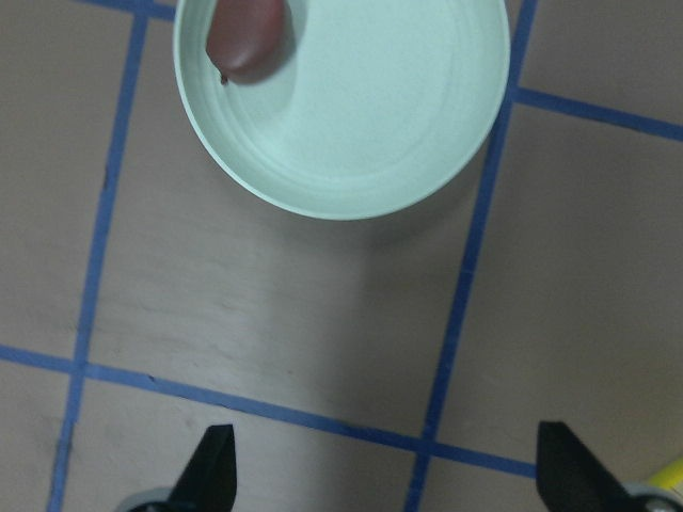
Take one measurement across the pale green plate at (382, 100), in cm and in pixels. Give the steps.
Physical size ≈ 18.5 cm
Edge pixels: (186, 109), (497, 109)
Size in pixels = 497 − 186 = 311 px
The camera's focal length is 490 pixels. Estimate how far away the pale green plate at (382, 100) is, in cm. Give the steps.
Depth = focal length × physical size / size in pixels = 490 × 18.5 / 311 = 29.1 cm
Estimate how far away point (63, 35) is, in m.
0.319
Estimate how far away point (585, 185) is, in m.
0.321
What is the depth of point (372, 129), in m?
0.316
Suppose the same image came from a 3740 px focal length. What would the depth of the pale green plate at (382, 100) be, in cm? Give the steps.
Depth = focal length × physical size / size in pixels = 3740 × 18.5 / 311 = 222.5 cm
